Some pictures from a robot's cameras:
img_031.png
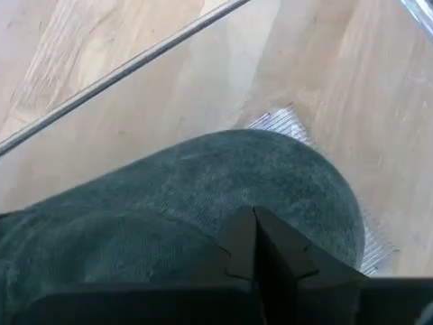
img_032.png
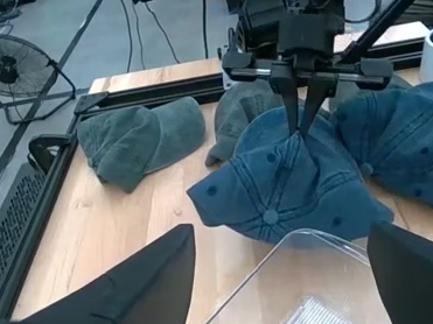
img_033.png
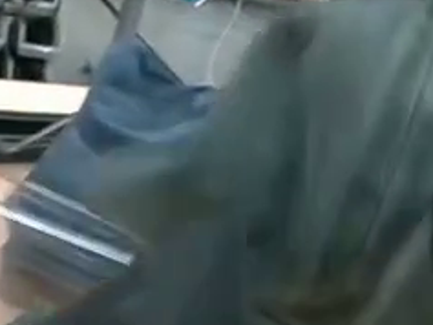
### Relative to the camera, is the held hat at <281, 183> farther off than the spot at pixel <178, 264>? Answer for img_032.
yep

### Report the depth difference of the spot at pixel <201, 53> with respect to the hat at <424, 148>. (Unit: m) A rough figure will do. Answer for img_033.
around 3.33 metres

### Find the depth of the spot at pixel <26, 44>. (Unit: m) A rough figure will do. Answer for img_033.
around 2.29 metres

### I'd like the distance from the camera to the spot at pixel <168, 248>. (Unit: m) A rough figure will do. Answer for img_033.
around 0.08 metres

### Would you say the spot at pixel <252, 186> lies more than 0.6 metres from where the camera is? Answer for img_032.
nope

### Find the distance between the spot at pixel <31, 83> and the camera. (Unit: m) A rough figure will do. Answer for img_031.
around 0.16 metres

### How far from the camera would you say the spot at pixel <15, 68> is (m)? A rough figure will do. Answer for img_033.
around 2.36 metres

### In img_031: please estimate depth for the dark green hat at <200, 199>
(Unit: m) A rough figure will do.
around 0.14 metres

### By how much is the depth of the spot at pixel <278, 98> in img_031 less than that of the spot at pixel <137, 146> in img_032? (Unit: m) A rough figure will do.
0.44 metres

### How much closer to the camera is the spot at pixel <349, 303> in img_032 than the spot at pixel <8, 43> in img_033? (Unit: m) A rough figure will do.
1.89 metres

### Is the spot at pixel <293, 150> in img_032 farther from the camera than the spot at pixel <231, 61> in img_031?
yep

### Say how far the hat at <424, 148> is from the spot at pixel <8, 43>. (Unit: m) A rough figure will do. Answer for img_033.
around 2.35 metres

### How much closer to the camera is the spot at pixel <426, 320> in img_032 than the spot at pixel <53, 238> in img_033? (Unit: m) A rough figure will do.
0.34 metres

